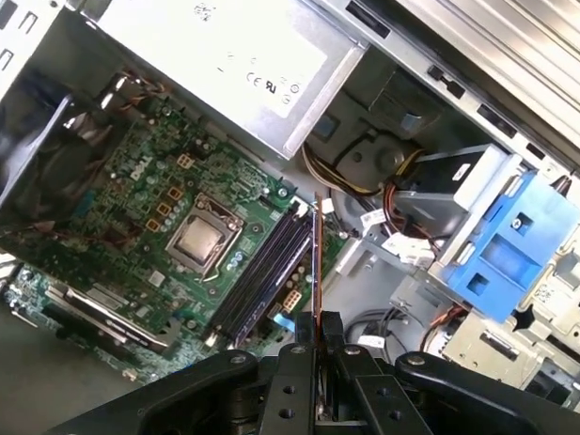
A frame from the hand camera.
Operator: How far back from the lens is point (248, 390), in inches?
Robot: The range from the camera to point (248, 390) is 4.1 inches.
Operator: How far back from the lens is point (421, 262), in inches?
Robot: The range from the camera to point (421, 262) is 9.7 inches.
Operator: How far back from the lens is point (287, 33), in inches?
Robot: The range from the camera to point (287, 33) is 8.2 inches.
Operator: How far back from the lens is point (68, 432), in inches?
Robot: The range from the camera to point (68, 432) is 3.0 inches.
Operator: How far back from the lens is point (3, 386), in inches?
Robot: The range from the camera to point (3, 386) is 10.9 inches.
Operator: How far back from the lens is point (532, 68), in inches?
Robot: The range from the camera to point (532, 68) is 7.9 inches.
